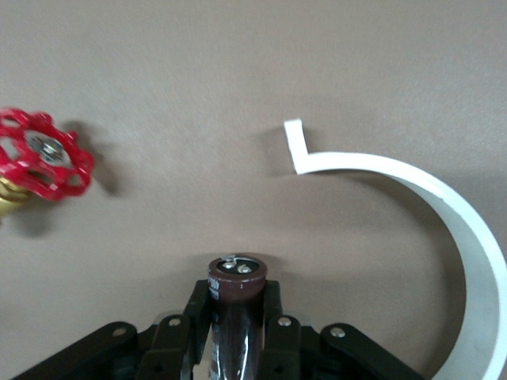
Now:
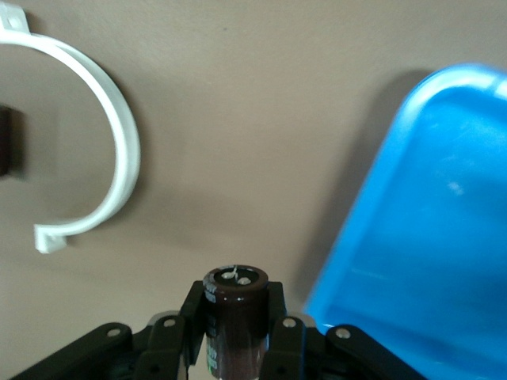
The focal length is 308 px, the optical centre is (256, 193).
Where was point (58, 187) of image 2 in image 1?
hidden
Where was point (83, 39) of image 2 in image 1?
[381, 142]
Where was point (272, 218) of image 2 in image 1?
out of view
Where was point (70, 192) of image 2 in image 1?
hidden
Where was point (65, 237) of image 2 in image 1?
out of view
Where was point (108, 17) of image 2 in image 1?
[416, 104]
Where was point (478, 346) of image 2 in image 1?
out of view
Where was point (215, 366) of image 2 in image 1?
moved
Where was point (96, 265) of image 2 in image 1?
out of view
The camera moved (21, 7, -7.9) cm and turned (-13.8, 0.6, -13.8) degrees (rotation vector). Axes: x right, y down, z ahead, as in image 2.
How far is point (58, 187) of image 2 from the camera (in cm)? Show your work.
Match in image 1: hidden, so can't triangulate
Estimated depth ≈ 27.9 cm
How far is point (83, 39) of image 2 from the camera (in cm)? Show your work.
Match in image 1: (381, 142)
Lens distortion: small
Without the rotation = (381, 142) rotated by (13.8, -0.6, 13.8) degrees = (403, 96)
Disparity in x = 403 - 83 = 320 px
Pixels from centre = 403 - 256 = 147 px
Depth = (focal length * move right - pixels from centre * move ahead) / disparity = (308 * 21 - 147 * (-7.9)) / 320 = (6468 - (-1161.3)) / 320 = 7629.3 / 320 = 23.8 cm
